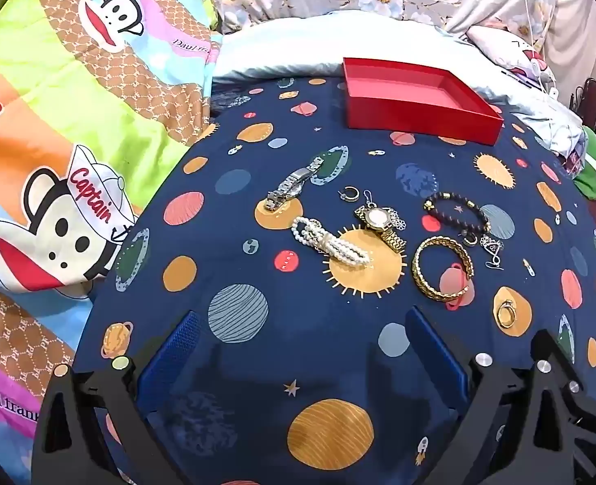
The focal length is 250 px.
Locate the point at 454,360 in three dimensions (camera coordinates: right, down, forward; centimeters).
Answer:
(5.4, 4.1, 6.8)

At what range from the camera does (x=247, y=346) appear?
0.540ft

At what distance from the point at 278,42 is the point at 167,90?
1.296 feet

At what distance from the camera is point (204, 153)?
1.019ft

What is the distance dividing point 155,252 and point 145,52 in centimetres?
49.4

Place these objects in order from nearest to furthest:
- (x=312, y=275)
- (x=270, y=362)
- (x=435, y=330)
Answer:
1. (x=435, y=330)
2. (x=270, y=362)
3. (x=312, y=275)

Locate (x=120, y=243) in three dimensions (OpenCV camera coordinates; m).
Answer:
(-0.232, 0.004, 0.269)

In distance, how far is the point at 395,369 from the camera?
0.479 ft

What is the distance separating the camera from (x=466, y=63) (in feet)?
1.656

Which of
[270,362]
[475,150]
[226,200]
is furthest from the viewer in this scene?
[475,150]

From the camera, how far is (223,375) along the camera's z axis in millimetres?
152

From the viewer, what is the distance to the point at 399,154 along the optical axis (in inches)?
10.73

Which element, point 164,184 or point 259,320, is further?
point 164,184

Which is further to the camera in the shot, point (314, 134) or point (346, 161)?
point (314, 134)

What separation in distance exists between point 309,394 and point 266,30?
3.679 feet

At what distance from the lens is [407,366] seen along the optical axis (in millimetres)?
146

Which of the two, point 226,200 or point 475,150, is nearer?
point 226,200

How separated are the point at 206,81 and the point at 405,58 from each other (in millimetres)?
468

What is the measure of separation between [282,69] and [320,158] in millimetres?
319

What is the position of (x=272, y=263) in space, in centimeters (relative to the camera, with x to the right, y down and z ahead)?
(-2.0, 1.7, 20.3)

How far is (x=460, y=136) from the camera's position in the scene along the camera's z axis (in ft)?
0.915

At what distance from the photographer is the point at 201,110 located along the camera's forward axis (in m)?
0.397

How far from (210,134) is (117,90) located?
208 mm
